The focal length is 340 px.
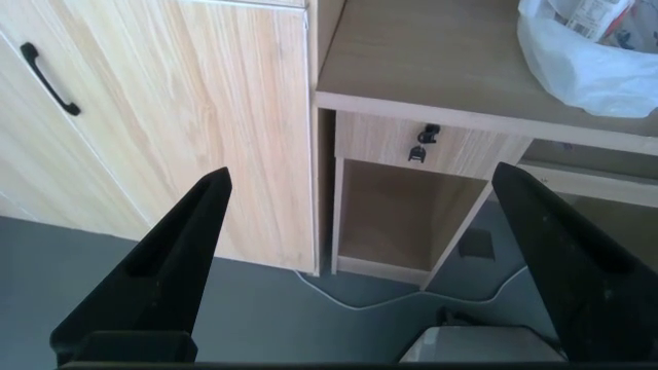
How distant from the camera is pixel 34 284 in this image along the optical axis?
91.5cm

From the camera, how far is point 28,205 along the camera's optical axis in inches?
33.64

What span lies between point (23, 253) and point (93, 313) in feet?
3.990

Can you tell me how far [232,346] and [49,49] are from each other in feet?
2.390

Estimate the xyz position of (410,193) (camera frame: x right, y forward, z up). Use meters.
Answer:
(0.252, 1.046, -0.006)

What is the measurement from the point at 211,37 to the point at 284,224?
41.7 cm

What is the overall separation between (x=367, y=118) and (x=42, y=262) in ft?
3.333

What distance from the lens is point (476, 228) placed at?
1119 mm

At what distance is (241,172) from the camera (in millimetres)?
611

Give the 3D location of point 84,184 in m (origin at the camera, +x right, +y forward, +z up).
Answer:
(-0.522, 0.725, 0.017)

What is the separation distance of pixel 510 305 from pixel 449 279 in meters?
0.178

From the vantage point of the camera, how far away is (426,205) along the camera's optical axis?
3.354ft

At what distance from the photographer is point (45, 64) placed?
486mm

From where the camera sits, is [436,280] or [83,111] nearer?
[83,111]

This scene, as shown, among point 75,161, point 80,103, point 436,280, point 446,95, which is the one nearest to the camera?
point 446,95

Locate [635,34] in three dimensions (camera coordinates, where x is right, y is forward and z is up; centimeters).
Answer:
(45.1, 50.1, 23.2)

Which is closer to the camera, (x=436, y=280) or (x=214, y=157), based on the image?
(x=214, y=157)

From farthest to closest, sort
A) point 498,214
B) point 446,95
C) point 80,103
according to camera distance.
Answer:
1. point 498,214
2. point 80,103
3. point 446,95

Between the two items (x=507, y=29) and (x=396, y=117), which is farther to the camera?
(x=507, y=29)

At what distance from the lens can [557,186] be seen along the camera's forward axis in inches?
22.12

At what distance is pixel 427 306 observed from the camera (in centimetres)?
96.1

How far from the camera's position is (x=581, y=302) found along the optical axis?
86 millimetres

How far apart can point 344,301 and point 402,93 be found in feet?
2.169
